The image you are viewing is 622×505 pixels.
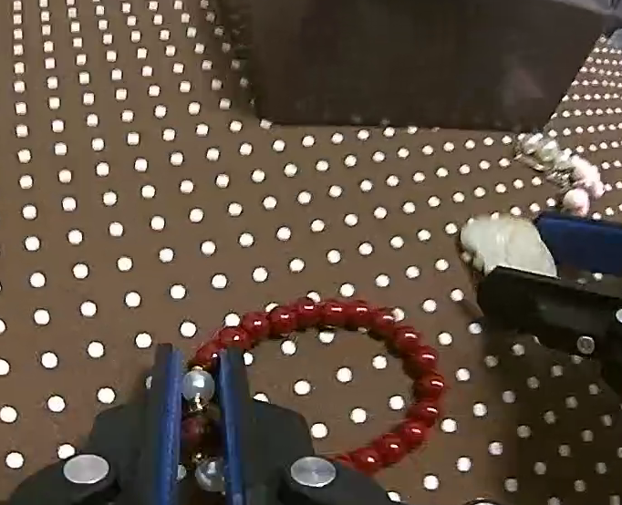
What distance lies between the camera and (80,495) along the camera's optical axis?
0.068 metres

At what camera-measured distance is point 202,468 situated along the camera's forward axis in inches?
4.54

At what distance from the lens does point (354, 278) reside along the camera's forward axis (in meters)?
0.167

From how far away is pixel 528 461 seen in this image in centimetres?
14.5

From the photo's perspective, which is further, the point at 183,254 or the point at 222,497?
the point at 183,254

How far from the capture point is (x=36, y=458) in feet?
0.357

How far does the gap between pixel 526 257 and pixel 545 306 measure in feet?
0.115

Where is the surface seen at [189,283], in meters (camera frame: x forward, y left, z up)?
(0.149, 0.032, -0.008)

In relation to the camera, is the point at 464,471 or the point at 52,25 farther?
the point at 52,25

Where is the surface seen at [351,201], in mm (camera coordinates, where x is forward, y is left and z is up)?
(185, -13, 16)

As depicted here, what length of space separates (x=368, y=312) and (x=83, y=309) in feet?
0.249

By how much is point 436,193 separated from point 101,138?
117 mm

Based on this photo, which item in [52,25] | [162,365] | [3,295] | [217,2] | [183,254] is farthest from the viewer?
[217,2]

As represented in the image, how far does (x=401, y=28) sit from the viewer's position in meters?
0.176

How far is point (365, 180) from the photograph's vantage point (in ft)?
0.636

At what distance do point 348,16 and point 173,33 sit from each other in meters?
0.086

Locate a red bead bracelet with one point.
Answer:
(387, 381)

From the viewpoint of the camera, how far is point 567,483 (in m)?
0.144
